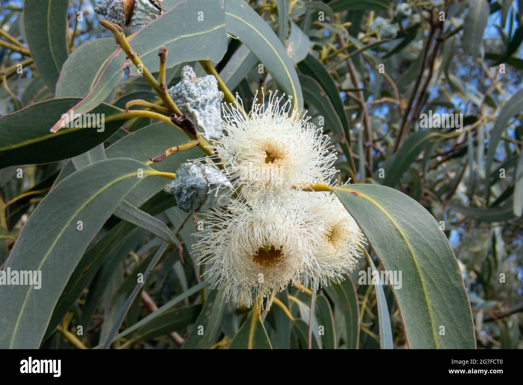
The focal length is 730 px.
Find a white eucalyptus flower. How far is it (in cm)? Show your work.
Location: (256, 249)
Edge pixels: (198, 257), (320, 238)
Span in pixels = sqrt((320 - 198)**2 + (257 - 238)**2) = 123 px
True span ~ 4.5 cm
Depth = focal length * true span / span in pixels = 730 * 4.5 / 123 = 26.7 cm
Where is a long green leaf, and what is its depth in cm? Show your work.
Location: (416, 263)
Edge pixels: (369, 184), (463, 348)
Span in pixels = sqrt((463 - 369)**2 + (348 - 184)**2) = 189 px
True span ~ 5.8 cm
Depth = focal length * true span / span in pixels = 730 * 5.8 / 189 = 22.4 cm
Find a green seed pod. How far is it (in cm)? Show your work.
Location: (200, 101)
Edge pixels: (182, 69), (219, 137)
Span in pixels = sqrt((219 - 182)**2 + (137 - 69)**2) = 77 px
True span ~ 2.5 cm
Depth = focal length * true span / span in pixels = 730 * 2.5 / 77 = 23.7 cm
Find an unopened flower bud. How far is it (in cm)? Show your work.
Location: (196, 187)
Edge pixels: (164, 191), (229, 183)
Span in pixels = sqrt((229 - 164)**2 + (191 - 183)**2) = 65 px
True span ~ 2.1 cm
Depth = focal length * true span / span in pixels = 730 * 2.1 / 65 = 23.6 cm
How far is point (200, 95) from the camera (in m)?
0.239
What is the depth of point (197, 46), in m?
0.247
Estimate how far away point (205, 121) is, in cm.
24.4
